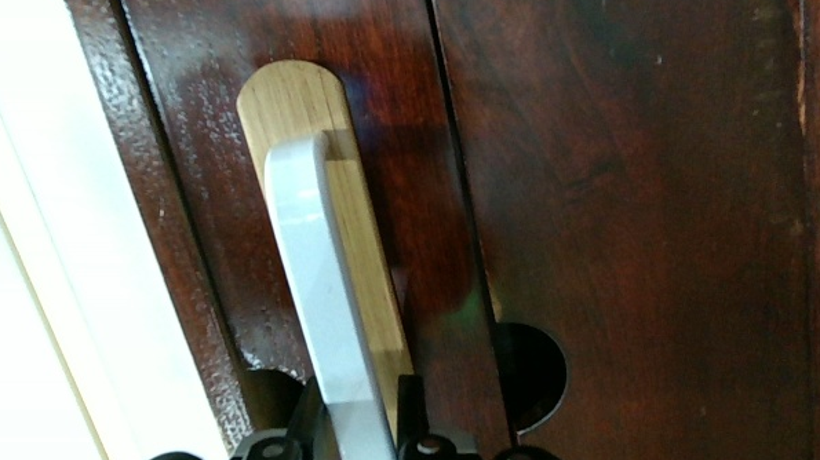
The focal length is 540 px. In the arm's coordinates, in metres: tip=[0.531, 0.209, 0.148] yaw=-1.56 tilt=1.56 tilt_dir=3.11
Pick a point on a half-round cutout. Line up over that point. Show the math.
Half-round cutout: pixel (534, 372)
Where the gripper would land: (381, 374)
Error right in the picture ≈ 0.014 m
Error up in the picture ≈ -0.009 m
Picture right, in the arm's axes = (cos(yaw), sin(yaw)) = (cos(-1.56), sin(-1.56)) = (0.011, -1.000)
Picture up, in the arm's axes = (-sin(yaw), cos(yaw)) = (1.000, 0.011)
Move = error right × picture right + error up × picture up = 0.014 × (0.011, -1.000) + (-0.009) × (1.000, 0.011) = (-0.009, -0.014) m
New position = tip + move = (0.531, 0.209) + (-0.009, -0.014) = (0.522, 0.195) m
Distance to move = √((-0.009)² + (-0.014)²) = 0.017 m
Lined up to begin with (within 0.02 m)? 0.017 < 0.02, so yes
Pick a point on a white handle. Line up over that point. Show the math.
White handle: pixel (316, 283)
Where the gripper would land: (381, 374)
Error right in the picture ≈ -0.039 m
Error up in the picture ≈ 0.029 m
Picture right, in the arm's axes = (cos(yaw), sin(yaw)) = (cos(-1.56), sin(-1.56)) = (0.011, -1.000)
Picture up, in the arm's axes = (-sin(yaw), cos(yaw)) = (1.000, 0.011)
Move = error right × picture right + error up × picture up = -0.039 × (0.011, -1.000) + 0.029 × (1.000, 0.011) = (0.029, 0.039) m
New position = tip + move = (0.531, 0.209) + (0.029, 0.039) = (0.560, 0.248) m
Distance to move = √(0.029² + 0.039²) = 0.049 m
Lined up to begin with (within 0.02 m)? 0.049 ≥ 0.02, so no
